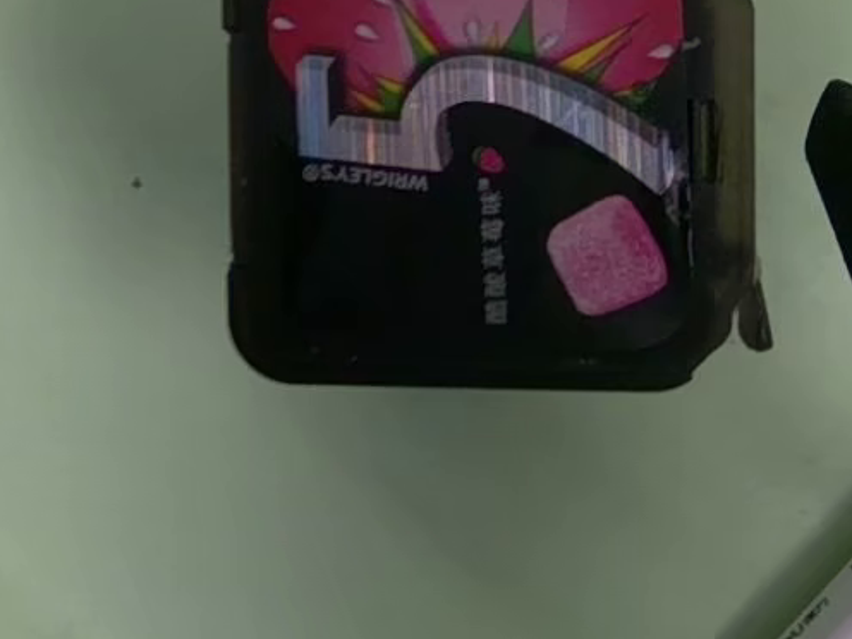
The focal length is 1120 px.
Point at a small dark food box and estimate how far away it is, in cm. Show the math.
Pixel: (492, 50)
Opposite edges: (232, 158), (752, 137)
Size in the image = sqrt((752 - 232)^2 + (158 - 137)^2) = 520 px
True size: about 4.4 cm
Depth = focal length * true size / size in the image = 1120 * 4.4 / 520 = 9.5 cm
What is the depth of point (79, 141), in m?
0.183
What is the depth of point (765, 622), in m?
0.167
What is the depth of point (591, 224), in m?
0.092
